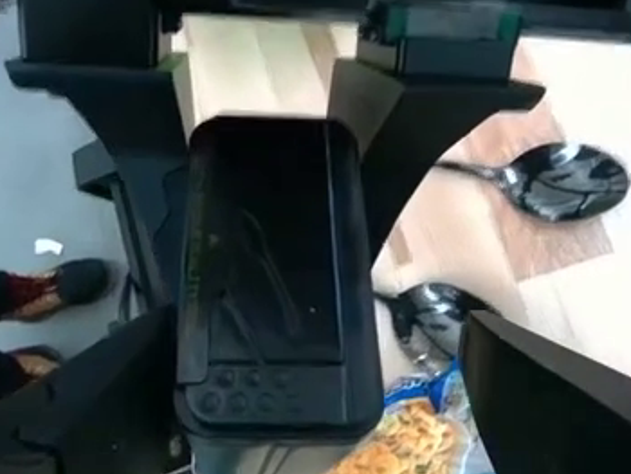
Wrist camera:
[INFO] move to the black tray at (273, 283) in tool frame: 0.4 in left, 0.7 in up, 0.5 in back
